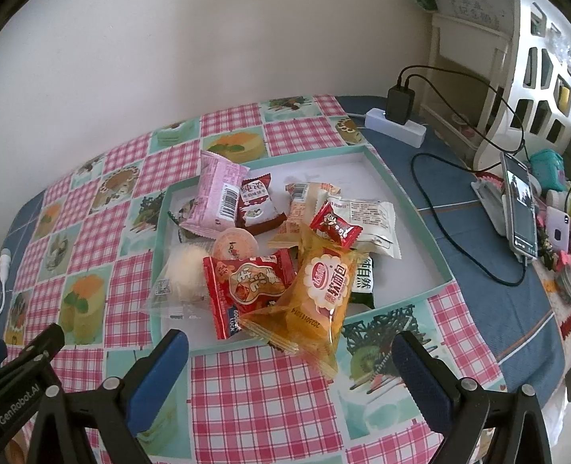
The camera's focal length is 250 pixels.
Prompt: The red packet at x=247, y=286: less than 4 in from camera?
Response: Nope.

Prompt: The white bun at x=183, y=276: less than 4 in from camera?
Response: Nope.

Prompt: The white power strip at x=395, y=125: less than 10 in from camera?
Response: Nope.

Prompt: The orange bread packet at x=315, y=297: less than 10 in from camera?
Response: Yep.

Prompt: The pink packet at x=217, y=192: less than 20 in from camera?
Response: Yep.

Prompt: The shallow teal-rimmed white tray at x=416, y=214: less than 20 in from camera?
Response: Yep.

